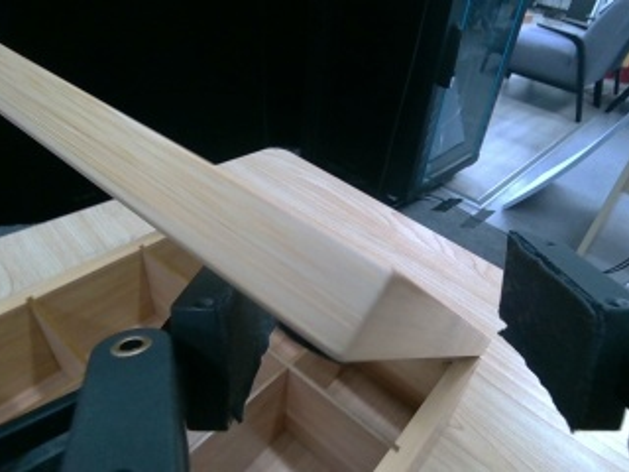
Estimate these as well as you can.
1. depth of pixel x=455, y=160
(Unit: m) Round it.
~1.90 meters
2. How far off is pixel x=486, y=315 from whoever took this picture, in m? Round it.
~0.37 meters
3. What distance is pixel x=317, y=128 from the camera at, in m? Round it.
~1.59 meters
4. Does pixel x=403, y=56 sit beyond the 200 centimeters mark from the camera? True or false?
False
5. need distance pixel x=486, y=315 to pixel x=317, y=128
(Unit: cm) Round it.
~131 centimeters
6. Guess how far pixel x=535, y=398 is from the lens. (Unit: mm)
~307 millimeters
